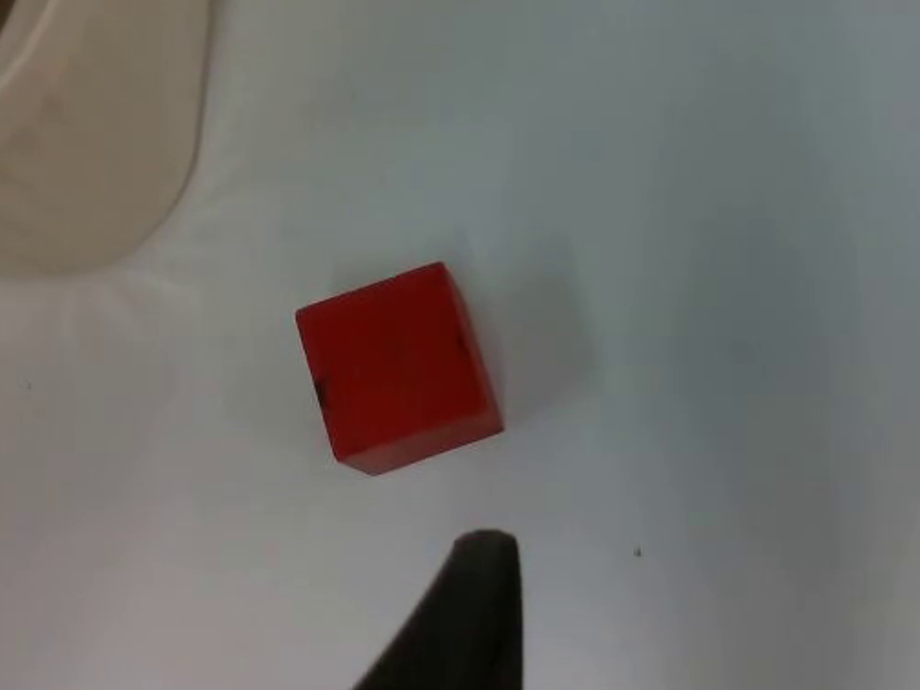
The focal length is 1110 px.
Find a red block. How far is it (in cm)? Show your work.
Location: (395, 360)
Opposite edges: (318, 397), (476, 345)
Apparent size = √((476 − 318)² + (397 − 345)²) = 166 px
True size ≈ 5.0 cm
Depth = focal length × true size ÷ apparent size = 1110 × 5.0 ÷ 166 = 33.4 cm
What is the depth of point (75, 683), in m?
0.372
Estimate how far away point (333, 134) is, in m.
0.414
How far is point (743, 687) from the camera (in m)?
0.359
